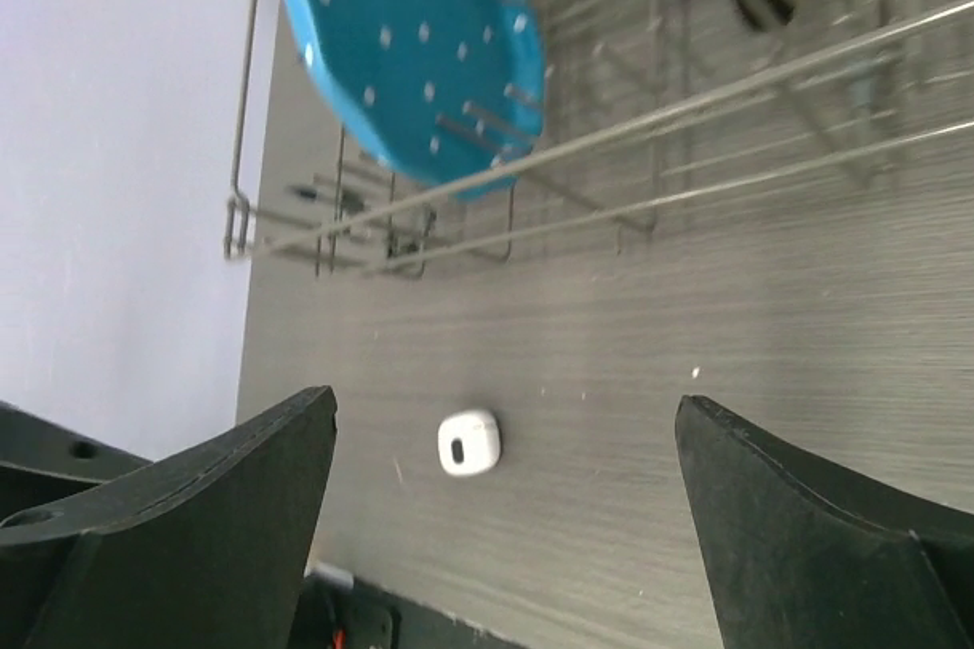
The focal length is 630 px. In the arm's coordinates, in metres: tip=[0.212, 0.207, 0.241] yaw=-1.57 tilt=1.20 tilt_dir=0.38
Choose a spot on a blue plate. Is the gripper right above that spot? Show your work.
Blue plate: at (421, 50)
Where the gripper would land: (815, 433)
Offset right in the image ≈ -0.142 m
Offset up in the image ≈ 0.203 m
Image right, in the arm's axes = (cos(yaw), sin(yaw)) = (cos(-1.57), sin(-1.57)) = (0.001, -1.000)
Image up, in the arm's axes = (-sin(yaw), cos(yaw)) = (1.000, 0.001)
Move = offset right · image right + offset up · image up = -0.142 · (0.001, -1.000) + 0.203 · (1.000, 0.001) = (0.203, 0.142) m
Target = tip + move = (0.212, 0.207) + (0.203, 0.142) = (0.415, 0.349) m
Distance to move = √(0.203² + 0.142²) = 0.248 m
Lined up (within 0.02 m)? 0.248 ≥ 0.02, so no
